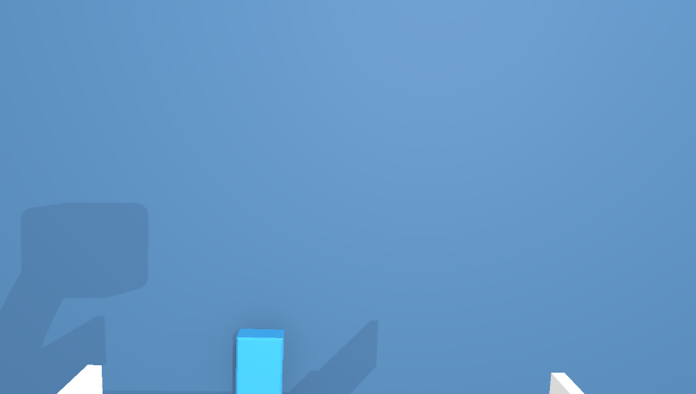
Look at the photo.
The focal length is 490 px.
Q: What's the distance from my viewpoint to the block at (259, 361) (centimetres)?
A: 23.3
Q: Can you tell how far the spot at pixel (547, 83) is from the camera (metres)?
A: 0.234
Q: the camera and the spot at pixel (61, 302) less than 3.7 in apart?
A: No
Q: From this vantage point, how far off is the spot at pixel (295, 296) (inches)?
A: 9.5
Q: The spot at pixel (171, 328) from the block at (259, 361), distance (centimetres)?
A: 4.7
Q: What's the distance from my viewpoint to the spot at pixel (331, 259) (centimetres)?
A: 24.0
